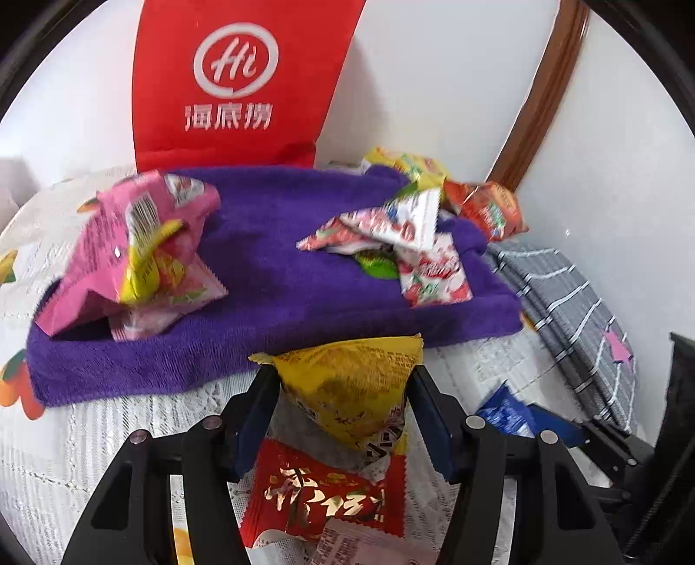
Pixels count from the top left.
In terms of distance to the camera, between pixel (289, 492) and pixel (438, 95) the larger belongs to pixel (438, 95).
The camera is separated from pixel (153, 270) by 92 millimetres.
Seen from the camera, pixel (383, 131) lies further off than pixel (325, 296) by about 204 millimetres.
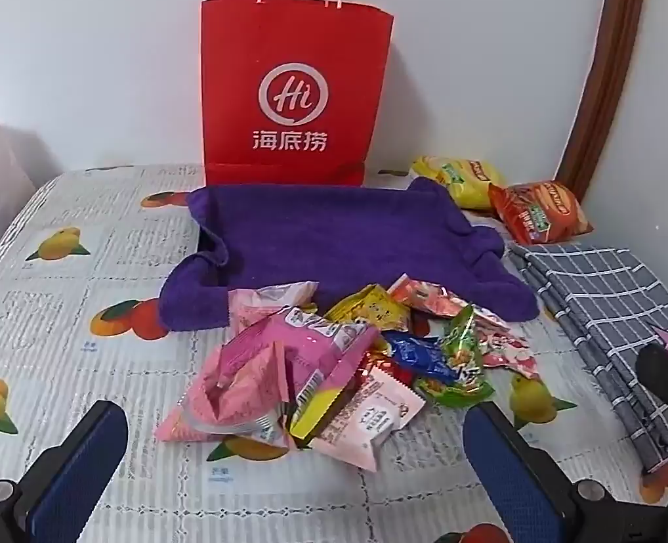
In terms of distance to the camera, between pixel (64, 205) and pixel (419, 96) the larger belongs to pixel (419, 96).
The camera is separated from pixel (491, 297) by 400 millimetres.
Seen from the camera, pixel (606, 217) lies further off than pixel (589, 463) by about 401 millimetres.
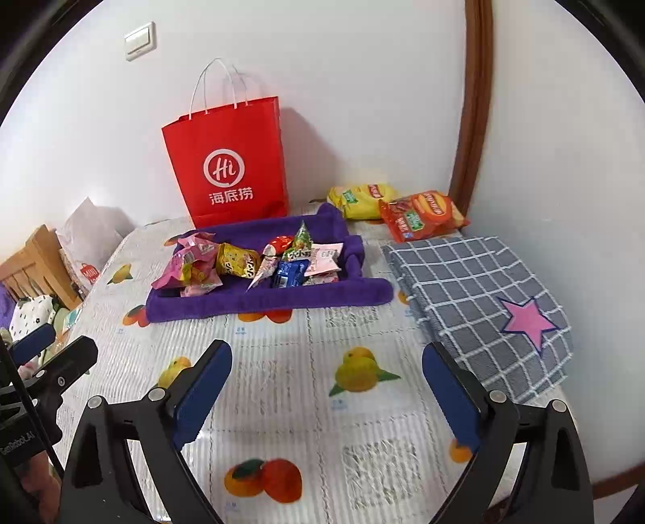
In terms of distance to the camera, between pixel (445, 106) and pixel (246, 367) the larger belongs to pixel (445, 106).
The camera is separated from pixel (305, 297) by 350 millimetres.
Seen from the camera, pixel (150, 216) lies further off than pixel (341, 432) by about 352 millimetres.
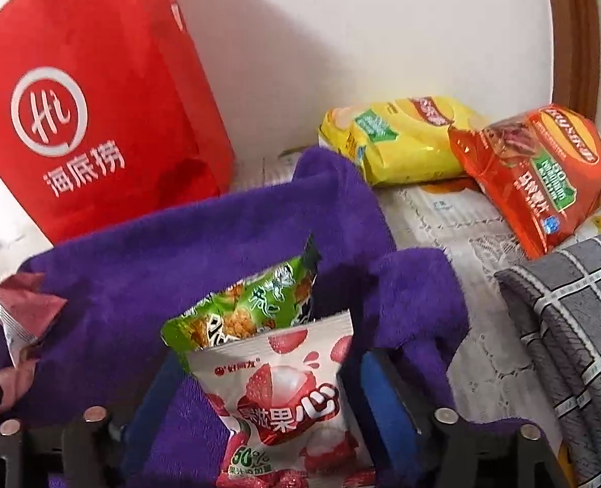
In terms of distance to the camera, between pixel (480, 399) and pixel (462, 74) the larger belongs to pixel (462, 74).
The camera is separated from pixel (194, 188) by 260 millimetres.
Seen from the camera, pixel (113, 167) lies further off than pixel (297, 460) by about 131 millimetres.
